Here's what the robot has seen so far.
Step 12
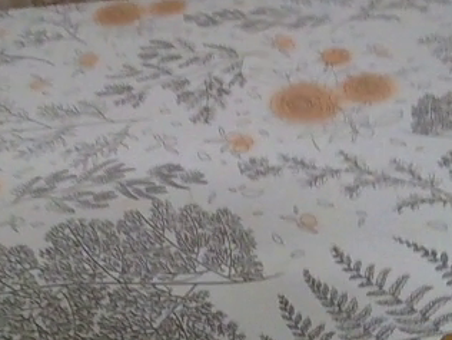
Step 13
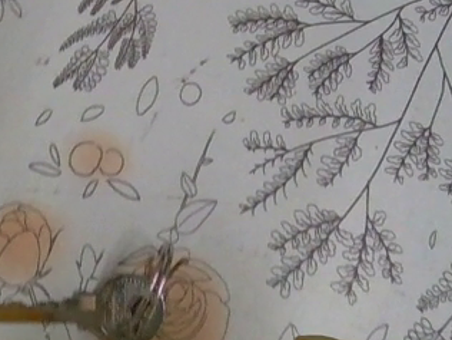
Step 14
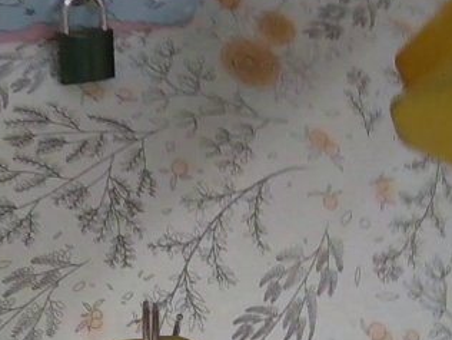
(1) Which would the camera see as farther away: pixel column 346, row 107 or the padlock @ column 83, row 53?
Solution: pixel column 346, row 107
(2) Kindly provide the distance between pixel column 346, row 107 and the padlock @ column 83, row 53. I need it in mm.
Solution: 174 millimetres
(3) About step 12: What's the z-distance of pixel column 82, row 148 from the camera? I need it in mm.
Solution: 327 millimetres
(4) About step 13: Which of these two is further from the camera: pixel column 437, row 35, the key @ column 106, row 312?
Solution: pixel column 437, row 35
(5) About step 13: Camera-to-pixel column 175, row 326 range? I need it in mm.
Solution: 130 millimetres
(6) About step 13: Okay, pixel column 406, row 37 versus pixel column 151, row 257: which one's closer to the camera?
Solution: pixel column 151, row 257
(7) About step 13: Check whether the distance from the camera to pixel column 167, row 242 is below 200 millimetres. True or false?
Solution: true
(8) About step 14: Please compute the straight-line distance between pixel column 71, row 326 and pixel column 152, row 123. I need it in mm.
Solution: 123 millimetres
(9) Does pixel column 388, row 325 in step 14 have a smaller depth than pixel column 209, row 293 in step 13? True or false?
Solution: false
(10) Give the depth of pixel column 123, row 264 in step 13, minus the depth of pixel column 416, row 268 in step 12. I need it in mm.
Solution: -133 millimetres
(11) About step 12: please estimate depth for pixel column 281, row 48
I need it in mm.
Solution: 397 millimetres
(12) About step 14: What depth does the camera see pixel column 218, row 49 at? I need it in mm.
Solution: 361 millimetres
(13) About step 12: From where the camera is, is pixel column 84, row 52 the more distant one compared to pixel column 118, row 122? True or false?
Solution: true
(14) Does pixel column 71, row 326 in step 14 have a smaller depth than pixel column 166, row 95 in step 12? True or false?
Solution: true
